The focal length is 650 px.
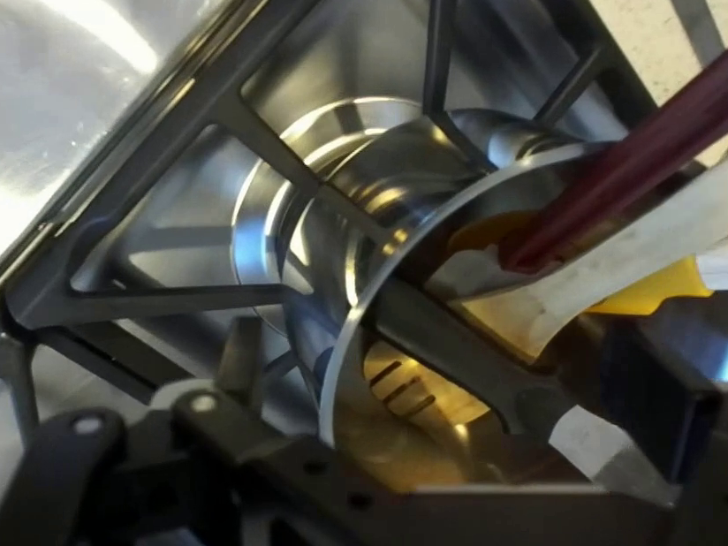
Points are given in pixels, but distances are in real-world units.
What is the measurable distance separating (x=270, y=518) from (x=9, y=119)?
0.23 meters

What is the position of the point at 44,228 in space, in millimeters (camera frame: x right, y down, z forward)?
(-136, -19, 266)

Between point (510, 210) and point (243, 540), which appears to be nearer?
point (243, 540)

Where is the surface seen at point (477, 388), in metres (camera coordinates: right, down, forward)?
(0.046, 0.048, 0.273)

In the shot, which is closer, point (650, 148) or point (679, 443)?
point (679, 443)

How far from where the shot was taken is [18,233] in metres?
0.26

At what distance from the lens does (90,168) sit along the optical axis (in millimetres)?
262

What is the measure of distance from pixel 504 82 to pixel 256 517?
0.30m

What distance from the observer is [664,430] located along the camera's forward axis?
138 mm

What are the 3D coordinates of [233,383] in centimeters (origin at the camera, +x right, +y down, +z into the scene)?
(-2.6, 2.2, 12.5)

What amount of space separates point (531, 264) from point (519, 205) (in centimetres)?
2.8

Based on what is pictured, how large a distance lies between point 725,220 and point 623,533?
0.16 m

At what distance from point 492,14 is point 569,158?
15.1cm

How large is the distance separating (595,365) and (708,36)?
0.21 metres

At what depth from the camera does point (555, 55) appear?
33.1 cm

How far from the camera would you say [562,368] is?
27.9 cm

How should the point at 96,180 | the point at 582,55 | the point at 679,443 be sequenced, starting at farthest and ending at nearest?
1. the point at 582,55
2. the point at 96,180
3. the point at 679,443

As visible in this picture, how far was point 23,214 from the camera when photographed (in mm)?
261

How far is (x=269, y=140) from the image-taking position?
10.75 inches

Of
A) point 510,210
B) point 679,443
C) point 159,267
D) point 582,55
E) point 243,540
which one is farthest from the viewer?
point 159,267

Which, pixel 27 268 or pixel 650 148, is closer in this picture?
pixel 650 148

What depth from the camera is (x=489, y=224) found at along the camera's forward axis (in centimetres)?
25.2

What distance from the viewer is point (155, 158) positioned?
0.854ft
